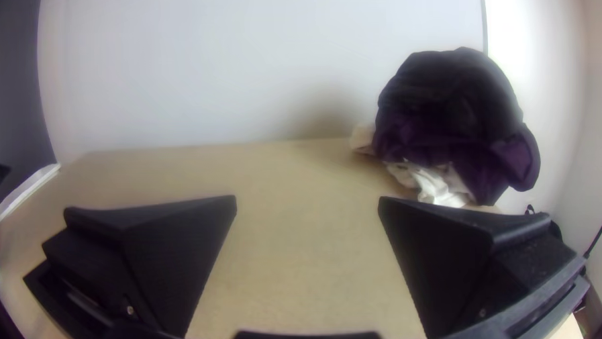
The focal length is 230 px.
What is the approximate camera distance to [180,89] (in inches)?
25.47

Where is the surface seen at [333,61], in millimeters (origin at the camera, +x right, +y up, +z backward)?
(88, 297, -584)

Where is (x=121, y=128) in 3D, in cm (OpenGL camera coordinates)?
(-75.1, 14.3, -73.4)

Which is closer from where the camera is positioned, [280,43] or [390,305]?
[390,305]

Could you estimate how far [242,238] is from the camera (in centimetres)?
28.3

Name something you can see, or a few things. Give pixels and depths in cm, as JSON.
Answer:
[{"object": "dark cloth", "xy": [450, 109], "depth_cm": 23.6}]

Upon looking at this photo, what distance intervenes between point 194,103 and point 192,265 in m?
0.713

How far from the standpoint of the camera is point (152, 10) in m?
0.513

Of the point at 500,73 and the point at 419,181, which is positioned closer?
the point at 500,73

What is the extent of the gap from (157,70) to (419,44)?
2.765ft

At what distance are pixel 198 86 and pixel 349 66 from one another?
18.21 inches

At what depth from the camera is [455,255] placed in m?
0.053

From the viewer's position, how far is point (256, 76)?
0.618m

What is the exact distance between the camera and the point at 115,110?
69.8cm

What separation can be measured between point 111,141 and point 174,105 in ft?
1.478

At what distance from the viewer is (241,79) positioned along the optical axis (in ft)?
2.051

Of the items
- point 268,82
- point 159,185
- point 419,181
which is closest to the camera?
point 419,181

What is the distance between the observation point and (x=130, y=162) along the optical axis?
0.537 meters
